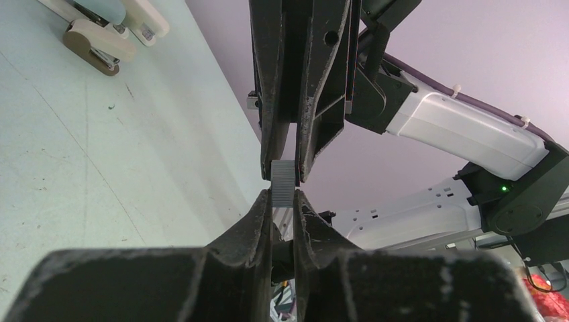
Where along the depth axis is the point at (364, 79), counting from the camera?
[A] 19.7 in
[B] 38.5 in
[C] 10.1 in
Answer: C
Where along the depth axis is the point at (201, 147), counting from the camera?
[A] 53.3 in
[B] 31.8 in
[C] 18.9 in
[D] 11.3 in
Answer: C
Where along the depth axis is the point at (23, 123), counting from the camera?
[A] 9.9 in
[B] 4.8 in
Answer: A
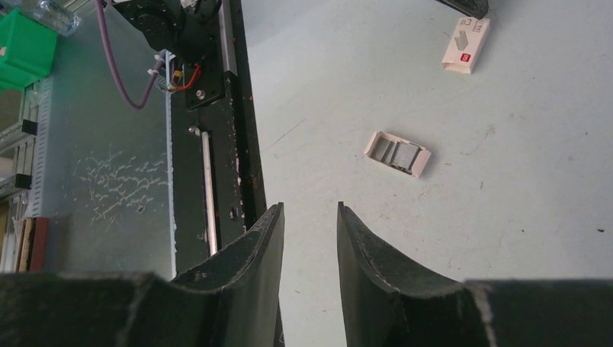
Where along the depth axis is the point at (145, 243), counting from the camera?
[A] 19.4 in
[B] 35.8 in
Answer: A
Where along the depth axis is the point at (485, 70), counting from the camera?
[A] 13.3 in
[B] 24.8 in
Answer: A
Where along the depth axis is the point at (412, 171), counting from the camera?
[A] 8.3 in
[B] 13.0 in
Answer: B
